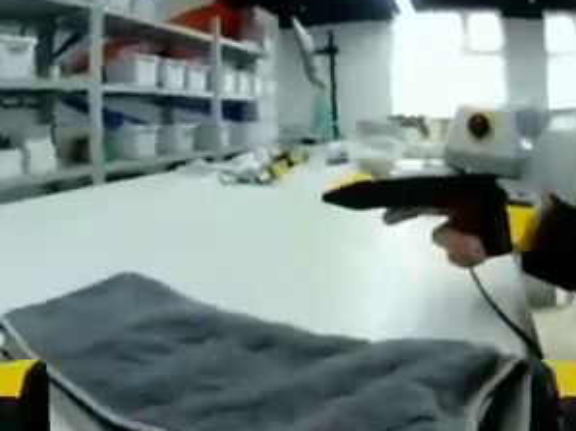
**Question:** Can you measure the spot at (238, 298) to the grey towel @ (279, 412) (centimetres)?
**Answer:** 24.6 centimetres.

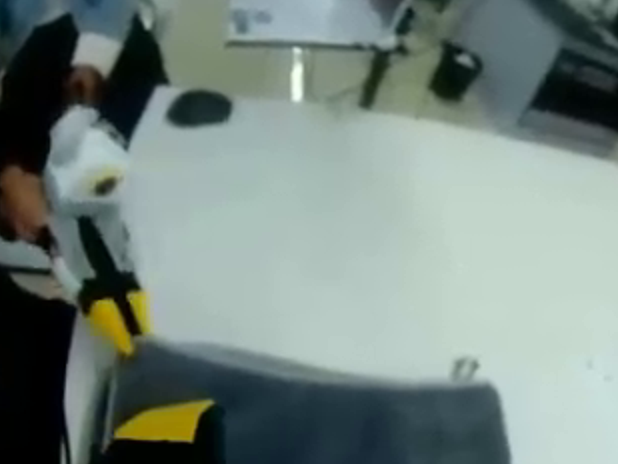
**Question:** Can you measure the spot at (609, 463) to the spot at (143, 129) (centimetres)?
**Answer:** 72.6 centimetres.

